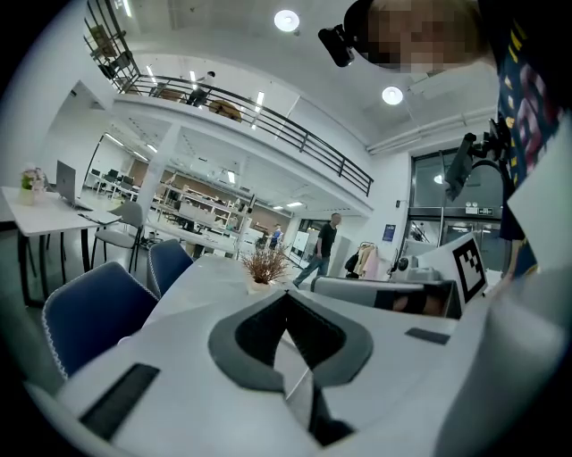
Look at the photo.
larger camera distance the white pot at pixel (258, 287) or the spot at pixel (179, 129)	the spot at pixel (179, 129)
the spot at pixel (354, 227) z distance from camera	4.21 metres
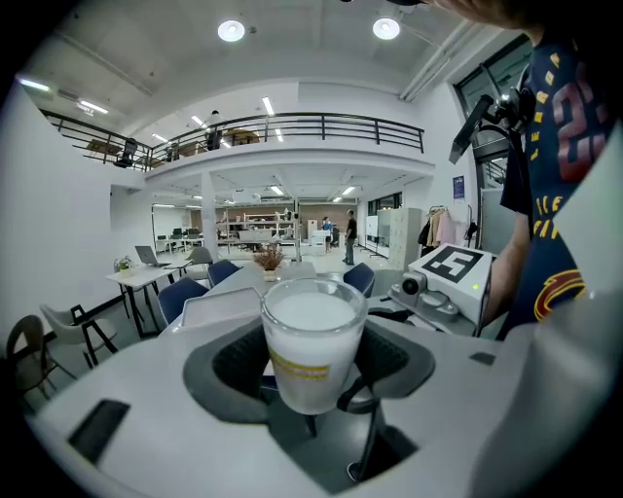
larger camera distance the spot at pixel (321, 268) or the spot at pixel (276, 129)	the spot at pixel (321, 268)
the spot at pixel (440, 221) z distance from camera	2.27 metres
